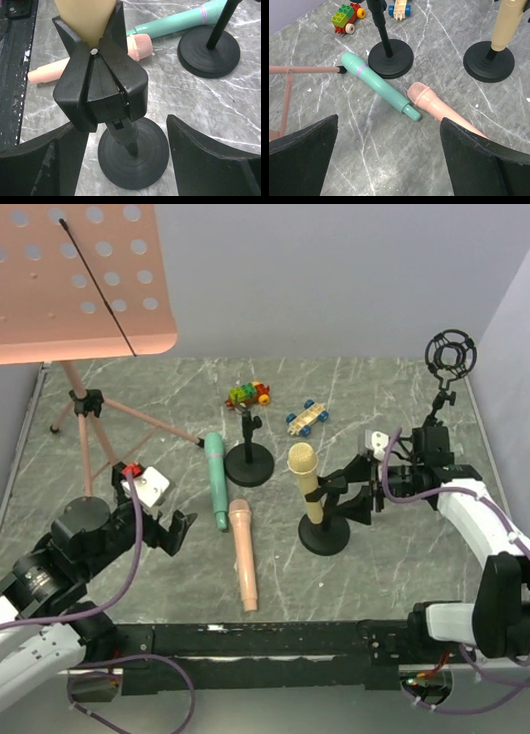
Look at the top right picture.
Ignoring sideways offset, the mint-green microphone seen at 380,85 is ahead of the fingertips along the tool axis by 18.5 cm.
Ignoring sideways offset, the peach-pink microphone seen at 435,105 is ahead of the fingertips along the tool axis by 12.9 cm.
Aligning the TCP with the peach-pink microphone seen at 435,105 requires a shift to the right.
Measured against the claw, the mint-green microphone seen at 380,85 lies left.
